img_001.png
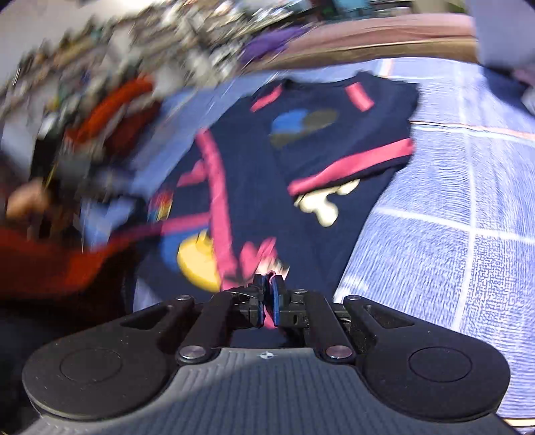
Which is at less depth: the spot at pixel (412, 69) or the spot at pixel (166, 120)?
the spot at pixel (412, 69)
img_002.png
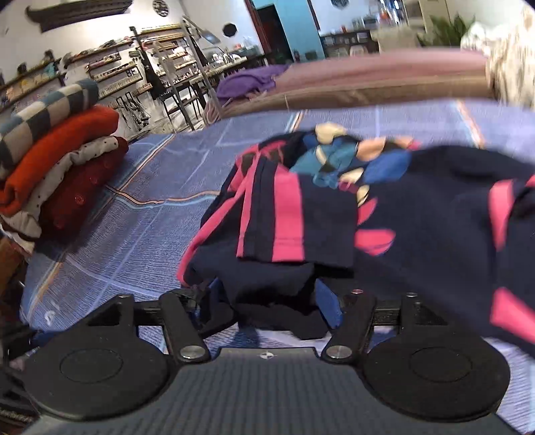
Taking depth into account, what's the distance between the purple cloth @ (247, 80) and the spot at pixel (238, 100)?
96mm
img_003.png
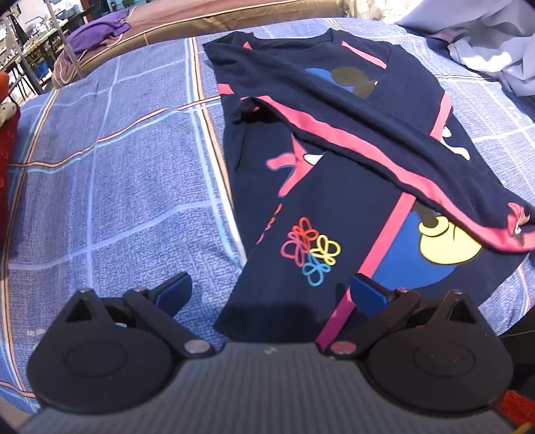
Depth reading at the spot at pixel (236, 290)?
188mm
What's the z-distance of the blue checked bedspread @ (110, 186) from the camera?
249mm
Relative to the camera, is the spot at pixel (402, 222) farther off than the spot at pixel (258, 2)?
nope
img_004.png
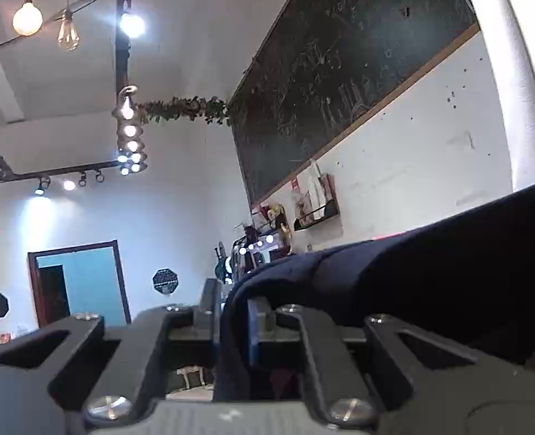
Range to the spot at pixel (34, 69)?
3460mm
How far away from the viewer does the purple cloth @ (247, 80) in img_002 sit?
885mm
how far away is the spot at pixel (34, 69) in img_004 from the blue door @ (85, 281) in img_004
2645mm
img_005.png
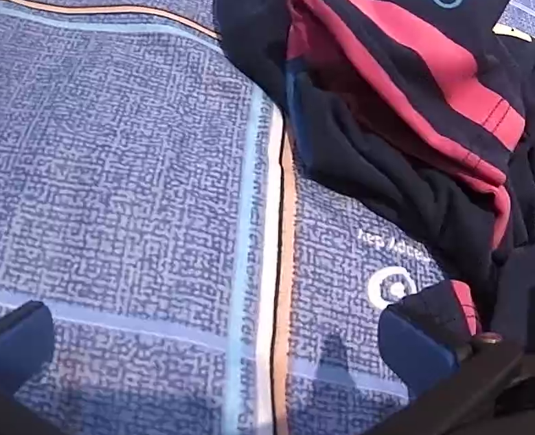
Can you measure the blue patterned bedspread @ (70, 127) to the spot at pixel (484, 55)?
185mm
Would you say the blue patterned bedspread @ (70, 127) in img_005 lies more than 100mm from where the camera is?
yep
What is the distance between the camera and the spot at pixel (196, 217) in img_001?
346mm
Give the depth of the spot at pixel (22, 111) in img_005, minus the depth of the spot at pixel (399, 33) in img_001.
-460mm
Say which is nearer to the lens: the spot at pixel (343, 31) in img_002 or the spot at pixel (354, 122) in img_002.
the spot at pixel (354, 122) in img_002
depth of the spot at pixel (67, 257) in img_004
4748mm
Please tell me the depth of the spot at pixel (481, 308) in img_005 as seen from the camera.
204mm
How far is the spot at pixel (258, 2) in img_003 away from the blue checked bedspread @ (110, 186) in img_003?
874mm
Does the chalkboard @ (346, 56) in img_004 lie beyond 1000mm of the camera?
yep
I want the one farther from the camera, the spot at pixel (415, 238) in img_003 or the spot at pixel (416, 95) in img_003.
the spot at pixel (416, 95) in img_003
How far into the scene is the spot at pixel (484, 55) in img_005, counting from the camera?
206mm
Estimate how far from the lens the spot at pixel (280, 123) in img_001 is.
419mm
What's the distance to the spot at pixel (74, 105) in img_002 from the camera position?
314mm
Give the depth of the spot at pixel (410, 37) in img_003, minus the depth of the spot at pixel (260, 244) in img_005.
197mm
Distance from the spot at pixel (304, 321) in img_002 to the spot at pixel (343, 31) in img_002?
4812mm
